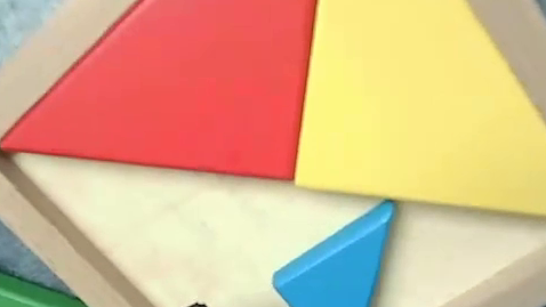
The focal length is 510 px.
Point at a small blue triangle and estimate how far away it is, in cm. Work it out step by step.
Position in the image: (337, 282)
Endpoints: (283, 267), (375, 290)
Apparent size = sqrt((375 - 283)**2 + (290 - 267)**2) = 95 px
Real size ~ 2.2 cm
Depth = focal length * real size / apparent size = 510 * 2.2 / 95 = 11.8 cm
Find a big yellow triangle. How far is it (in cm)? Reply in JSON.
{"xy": [416, 87], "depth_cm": 10.3}
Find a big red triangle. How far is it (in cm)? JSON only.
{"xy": [187, 63], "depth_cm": 10.7}
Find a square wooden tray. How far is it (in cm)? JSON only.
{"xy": [155, 248], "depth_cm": 13.1}
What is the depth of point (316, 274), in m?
0.12
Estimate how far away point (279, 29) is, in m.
0.10
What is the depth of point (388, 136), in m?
0.11
